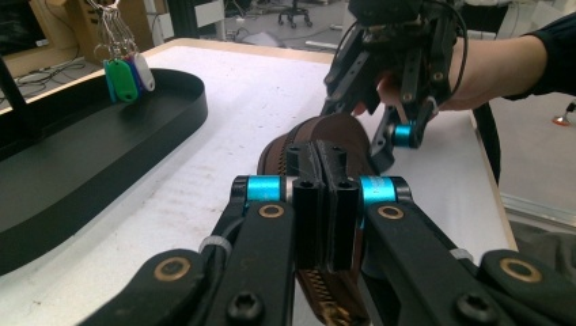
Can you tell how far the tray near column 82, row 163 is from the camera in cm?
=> 26.8
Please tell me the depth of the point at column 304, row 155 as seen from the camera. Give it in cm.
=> 10.5
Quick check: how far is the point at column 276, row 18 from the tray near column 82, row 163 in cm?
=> 368.3
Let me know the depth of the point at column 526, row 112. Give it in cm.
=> 189.9
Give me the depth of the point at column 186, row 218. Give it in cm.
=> 21.8
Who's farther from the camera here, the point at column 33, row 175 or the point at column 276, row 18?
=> point at column 276, row 18
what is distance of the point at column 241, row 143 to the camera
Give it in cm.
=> 29.8
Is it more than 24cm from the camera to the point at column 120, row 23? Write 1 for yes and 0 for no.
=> 1
